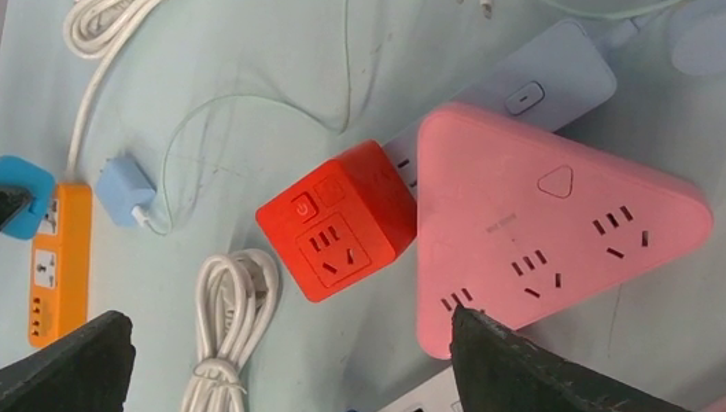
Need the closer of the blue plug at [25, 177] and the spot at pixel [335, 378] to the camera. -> spot at pixel [335, 378]
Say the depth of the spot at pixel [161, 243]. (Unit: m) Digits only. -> 0.483
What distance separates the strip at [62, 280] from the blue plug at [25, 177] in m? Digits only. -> 0.100
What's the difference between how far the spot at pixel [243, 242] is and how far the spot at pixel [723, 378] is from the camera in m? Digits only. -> 0.149
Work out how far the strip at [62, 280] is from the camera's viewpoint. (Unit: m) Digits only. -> 0.511
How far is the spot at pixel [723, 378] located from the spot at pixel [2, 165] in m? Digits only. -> 0.511
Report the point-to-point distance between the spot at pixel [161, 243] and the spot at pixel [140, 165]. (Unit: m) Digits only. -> 0.073
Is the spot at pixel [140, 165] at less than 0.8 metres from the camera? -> yes
